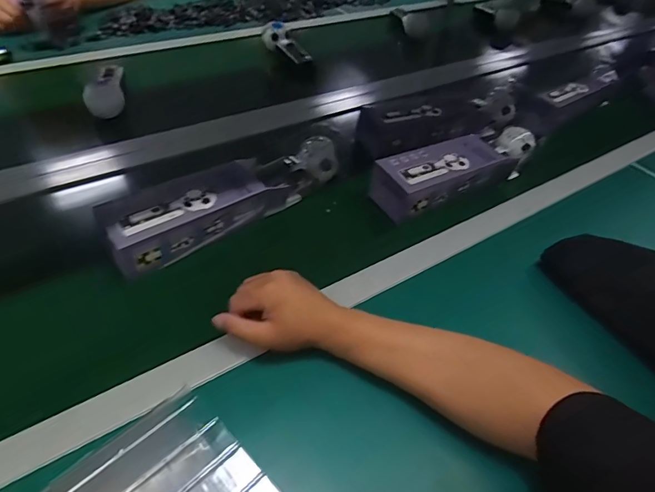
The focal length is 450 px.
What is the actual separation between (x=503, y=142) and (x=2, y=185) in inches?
33.17

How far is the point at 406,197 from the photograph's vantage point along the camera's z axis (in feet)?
1.90

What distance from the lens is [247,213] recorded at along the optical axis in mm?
565

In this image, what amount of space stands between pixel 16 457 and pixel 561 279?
0.61m

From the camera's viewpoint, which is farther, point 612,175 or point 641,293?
point 612,175

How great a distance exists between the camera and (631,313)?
505 mm

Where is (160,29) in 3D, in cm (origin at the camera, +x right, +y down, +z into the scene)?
(-39.5, -51.2, 105.3)

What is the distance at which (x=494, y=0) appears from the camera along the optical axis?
127.5cm

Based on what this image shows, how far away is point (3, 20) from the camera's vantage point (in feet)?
3.11

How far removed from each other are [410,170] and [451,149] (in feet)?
0.26

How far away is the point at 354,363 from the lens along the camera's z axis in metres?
0.44

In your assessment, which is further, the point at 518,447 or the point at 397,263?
the point at 397,263

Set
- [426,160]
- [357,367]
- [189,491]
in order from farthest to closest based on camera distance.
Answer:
[426,160]
[357,367]
[189,491]

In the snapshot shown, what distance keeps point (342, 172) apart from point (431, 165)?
131mm

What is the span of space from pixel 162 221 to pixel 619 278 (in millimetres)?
531

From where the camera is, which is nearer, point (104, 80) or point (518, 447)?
point (518, 447)

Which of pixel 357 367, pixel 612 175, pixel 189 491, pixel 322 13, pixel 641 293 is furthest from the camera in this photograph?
pixel 322 13

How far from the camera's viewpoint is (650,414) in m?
0.47

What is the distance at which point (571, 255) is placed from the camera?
545mm

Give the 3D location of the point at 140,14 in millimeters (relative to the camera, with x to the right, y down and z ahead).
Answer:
(-432, -534, 1029)

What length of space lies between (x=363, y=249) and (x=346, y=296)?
32.7cm

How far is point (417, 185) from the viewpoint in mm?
582

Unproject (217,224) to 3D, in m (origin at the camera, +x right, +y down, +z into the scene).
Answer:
(-0.134, -0.027, 0.539)
